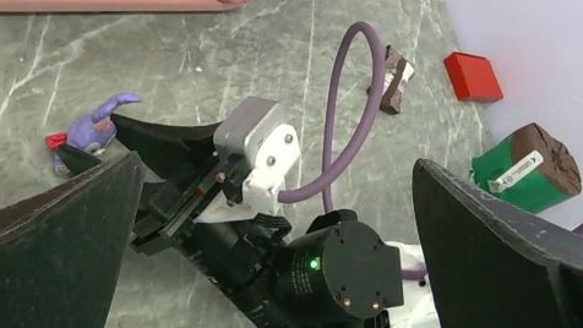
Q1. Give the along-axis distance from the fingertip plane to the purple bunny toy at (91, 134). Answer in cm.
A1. 12.9

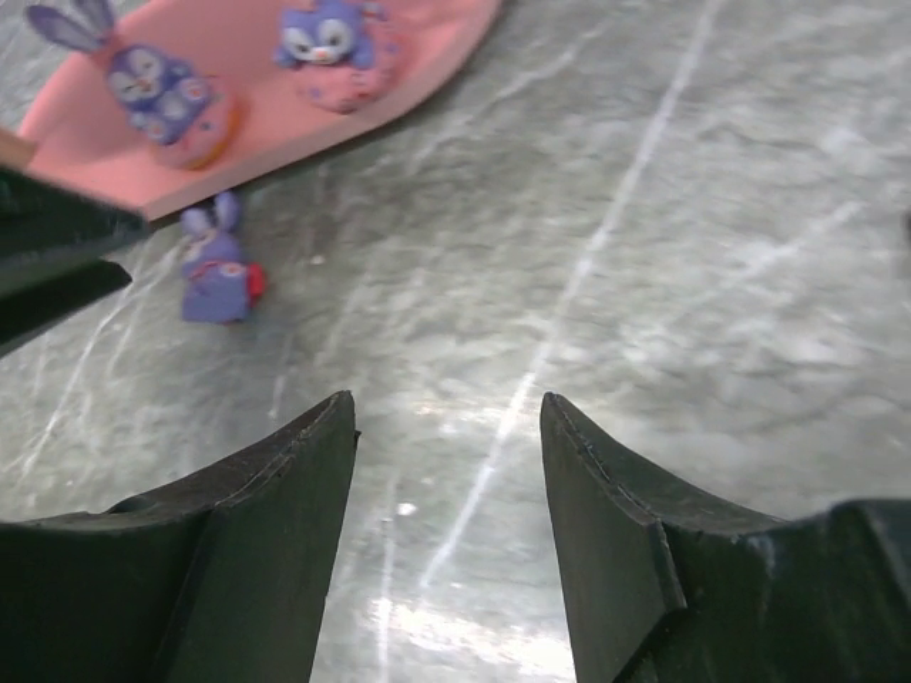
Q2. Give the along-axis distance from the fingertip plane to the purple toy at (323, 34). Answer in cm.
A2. 17.3

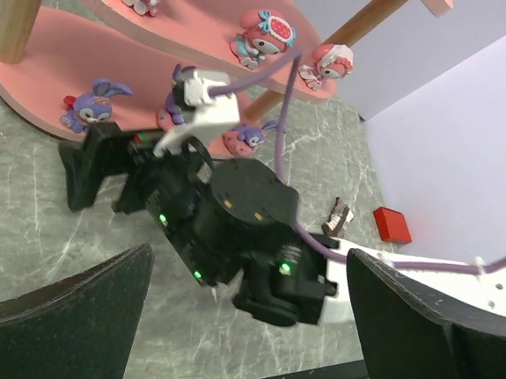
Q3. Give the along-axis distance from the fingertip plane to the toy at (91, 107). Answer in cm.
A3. 21.8

